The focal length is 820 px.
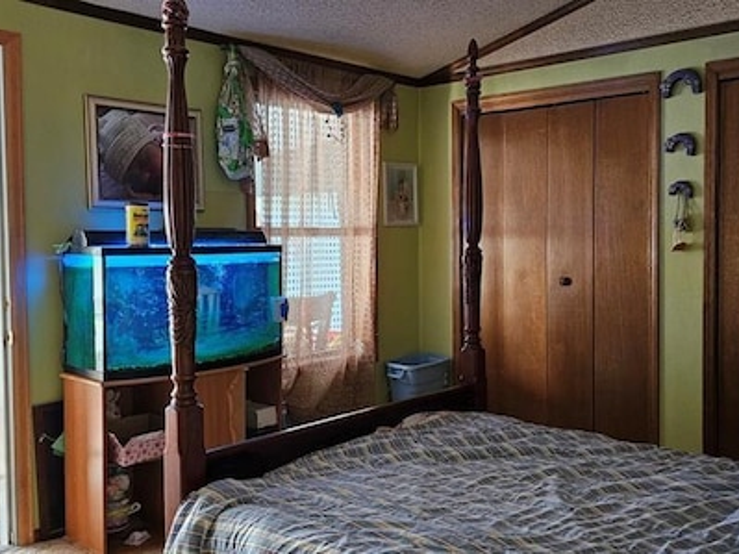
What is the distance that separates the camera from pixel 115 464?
307 cm

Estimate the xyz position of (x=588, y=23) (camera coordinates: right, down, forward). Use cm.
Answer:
(102, -118, 382)

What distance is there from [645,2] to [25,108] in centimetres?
259

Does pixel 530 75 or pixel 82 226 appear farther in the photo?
pixel 530 75

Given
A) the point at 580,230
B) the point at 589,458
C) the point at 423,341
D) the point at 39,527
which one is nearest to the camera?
the point at 589,458

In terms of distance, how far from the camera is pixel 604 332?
4.07m

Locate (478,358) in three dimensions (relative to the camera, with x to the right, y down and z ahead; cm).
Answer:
(40, 30, 301)

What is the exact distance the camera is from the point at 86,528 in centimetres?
312

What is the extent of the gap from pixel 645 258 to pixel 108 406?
8.21 feet

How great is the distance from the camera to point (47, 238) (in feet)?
10.5

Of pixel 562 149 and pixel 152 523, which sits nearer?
pixel 152 523

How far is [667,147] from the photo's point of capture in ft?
12.5

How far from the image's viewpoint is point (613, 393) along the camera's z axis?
4.07 m

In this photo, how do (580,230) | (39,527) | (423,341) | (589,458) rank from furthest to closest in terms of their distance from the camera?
(423,341) → (580,230) → (39,527) → (589,458)

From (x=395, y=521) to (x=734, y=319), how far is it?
246 cm

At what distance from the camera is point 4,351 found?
10.3 feet

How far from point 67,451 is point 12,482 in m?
0.23

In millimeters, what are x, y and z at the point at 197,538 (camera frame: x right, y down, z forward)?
(-402, 610, 1929)

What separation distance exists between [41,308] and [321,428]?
1378mm

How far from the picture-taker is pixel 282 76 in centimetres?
389

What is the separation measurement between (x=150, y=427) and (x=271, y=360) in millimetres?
560

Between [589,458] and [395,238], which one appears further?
[395,238]

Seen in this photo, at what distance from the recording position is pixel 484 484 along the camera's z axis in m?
2.12
